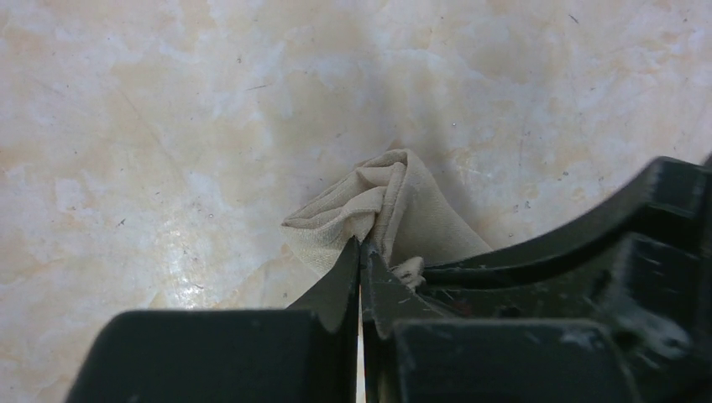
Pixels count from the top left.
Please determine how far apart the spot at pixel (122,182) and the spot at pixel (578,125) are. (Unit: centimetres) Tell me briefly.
Around 24.6 centimetres, point to point.
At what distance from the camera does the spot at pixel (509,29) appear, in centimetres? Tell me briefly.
19.4 centimetres.
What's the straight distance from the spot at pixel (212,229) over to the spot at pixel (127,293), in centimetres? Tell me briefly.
Around 5.5 centimetres.
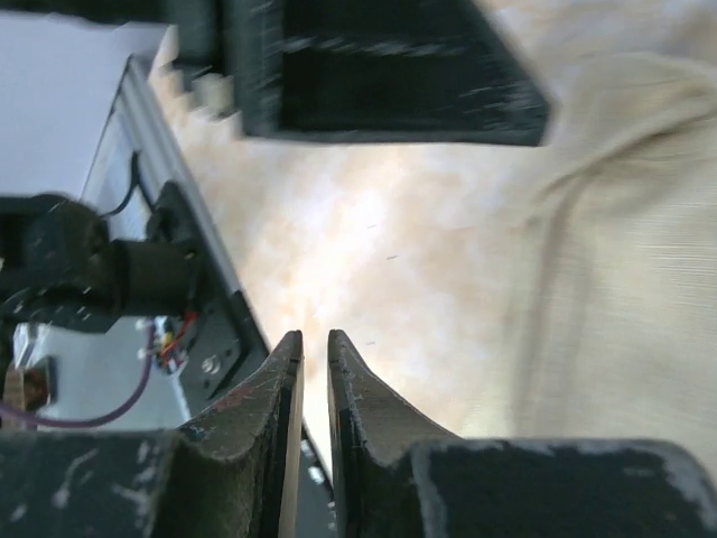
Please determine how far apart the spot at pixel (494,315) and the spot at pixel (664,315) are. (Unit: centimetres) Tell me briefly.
Around 6.5 centimetres, point to point.
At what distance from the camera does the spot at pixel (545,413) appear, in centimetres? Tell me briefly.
20.2 centimetres.
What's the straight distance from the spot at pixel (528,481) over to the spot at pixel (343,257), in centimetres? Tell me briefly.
Around 25.6 centimetres.
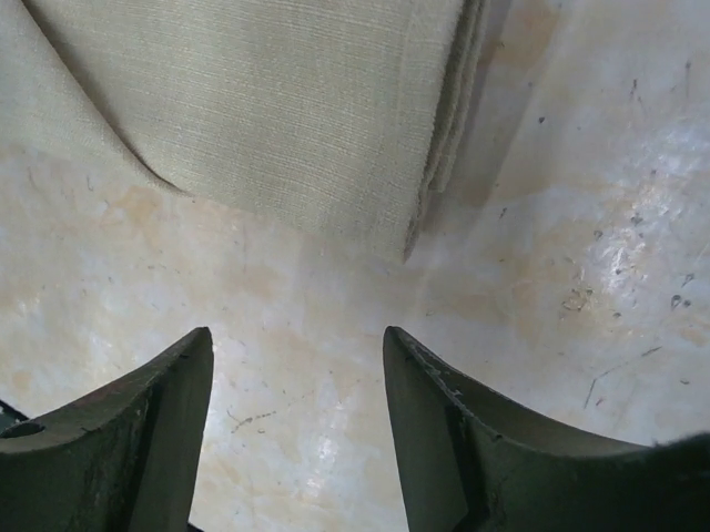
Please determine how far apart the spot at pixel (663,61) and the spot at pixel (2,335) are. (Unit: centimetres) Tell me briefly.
Around 33.9 centimetres, point to point.
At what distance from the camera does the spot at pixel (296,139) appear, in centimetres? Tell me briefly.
15.9 centimetres.
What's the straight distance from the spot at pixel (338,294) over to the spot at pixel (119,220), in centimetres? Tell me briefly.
Around 10.9 centimetres.
